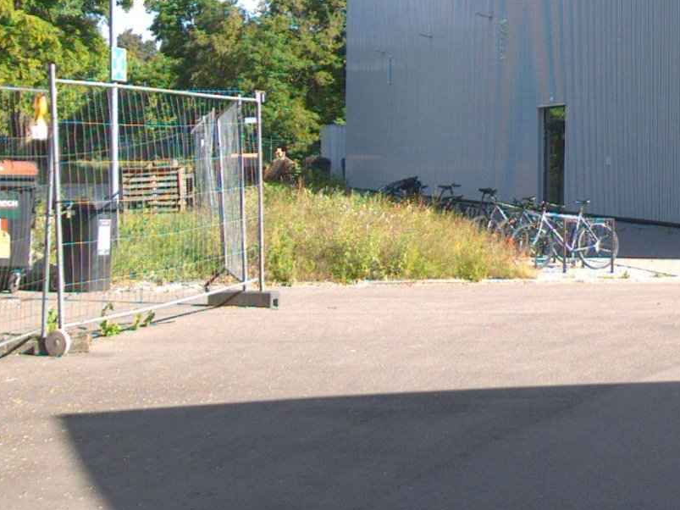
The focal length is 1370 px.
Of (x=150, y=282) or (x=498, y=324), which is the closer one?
(x=498, y=324)

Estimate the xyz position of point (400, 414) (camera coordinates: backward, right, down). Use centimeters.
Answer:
(-812, 36, 89)

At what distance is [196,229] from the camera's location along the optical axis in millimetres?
20819

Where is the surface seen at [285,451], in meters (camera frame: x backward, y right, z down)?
(-7.25, -0.27, 0.97)

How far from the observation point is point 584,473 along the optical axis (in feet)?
21.5

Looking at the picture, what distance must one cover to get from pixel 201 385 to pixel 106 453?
1886mm

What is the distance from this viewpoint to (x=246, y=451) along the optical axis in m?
7.34

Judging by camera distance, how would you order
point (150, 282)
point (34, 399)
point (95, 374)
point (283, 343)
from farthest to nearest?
point (150, 282) > point (283, 343) > point (95, 374) > point (34, 399)

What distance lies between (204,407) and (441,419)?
1563 millimetres

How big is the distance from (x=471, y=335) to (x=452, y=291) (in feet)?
15.1

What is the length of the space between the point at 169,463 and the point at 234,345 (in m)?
4.00

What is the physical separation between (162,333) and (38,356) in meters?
1.31

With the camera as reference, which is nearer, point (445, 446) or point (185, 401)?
point (445, 446)

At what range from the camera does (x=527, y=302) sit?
14417 millimetres

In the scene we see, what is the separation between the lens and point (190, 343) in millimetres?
11285

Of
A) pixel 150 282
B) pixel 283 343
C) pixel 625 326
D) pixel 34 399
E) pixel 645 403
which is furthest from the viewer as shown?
pixel 150 282

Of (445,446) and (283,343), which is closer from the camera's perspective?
(445,446)

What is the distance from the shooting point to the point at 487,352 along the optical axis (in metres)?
10.6

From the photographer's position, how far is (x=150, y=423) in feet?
26.9

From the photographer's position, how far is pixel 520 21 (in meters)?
41.3

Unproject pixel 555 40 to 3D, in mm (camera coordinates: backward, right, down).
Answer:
(-38276, 6109, -5812)

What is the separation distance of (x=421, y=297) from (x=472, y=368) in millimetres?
5545

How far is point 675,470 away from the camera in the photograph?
21.6 ft
